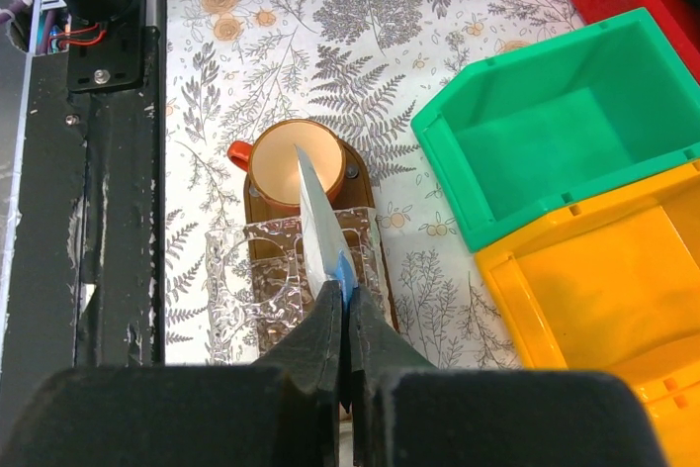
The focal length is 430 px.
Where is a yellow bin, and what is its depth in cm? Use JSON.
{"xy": [627, 277], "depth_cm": 33.1}
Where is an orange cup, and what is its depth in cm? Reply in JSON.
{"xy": [266, 158], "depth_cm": 28.5}
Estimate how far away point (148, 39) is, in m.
0.42
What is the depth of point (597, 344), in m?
0.32
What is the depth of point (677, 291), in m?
0.33
